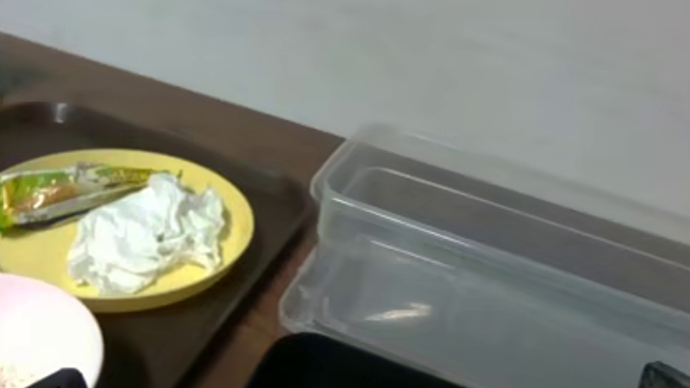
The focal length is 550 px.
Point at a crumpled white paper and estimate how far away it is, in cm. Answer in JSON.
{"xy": [144, 234], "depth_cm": 36.0}
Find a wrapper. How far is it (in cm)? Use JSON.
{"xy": [60, 190], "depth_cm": 38.5}
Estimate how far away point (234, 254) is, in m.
0.383
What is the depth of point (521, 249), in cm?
39.2
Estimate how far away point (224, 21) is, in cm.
60.6
